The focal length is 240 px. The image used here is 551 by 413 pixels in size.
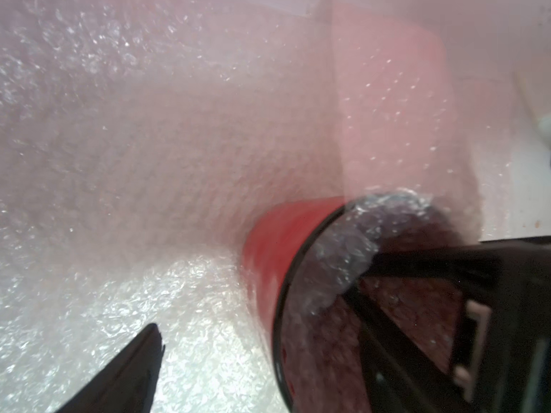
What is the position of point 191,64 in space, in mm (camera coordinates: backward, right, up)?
(-145, -53, 84)

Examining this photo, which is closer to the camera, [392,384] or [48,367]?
[392,384]

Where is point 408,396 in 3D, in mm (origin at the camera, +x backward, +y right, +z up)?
(-70, 36, -49)

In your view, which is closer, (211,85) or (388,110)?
(211,85)

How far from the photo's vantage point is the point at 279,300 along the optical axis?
3.29 inches

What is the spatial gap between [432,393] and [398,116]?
18.3 cm

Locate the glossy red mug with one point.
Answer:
(270, 258)

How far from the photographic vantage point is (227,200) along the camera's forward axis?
156mm

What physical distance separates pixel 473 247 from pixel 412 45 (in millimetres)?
182

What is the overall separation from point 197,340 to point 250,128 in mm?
134

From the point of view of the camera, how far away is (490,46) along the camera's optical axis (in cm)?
23.3

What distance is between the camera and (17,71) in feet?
0.383

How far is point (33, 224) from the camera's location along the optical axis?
0.398ft

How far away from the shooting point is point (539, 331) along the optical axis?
0.227 ft

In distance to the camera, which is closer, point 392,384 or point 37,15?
point 392,384

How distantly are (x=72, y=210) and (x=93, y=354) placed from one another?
0.260 ft

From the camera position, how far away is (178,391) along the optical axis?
0.488ft

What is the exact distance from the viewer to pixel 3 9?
0.114m
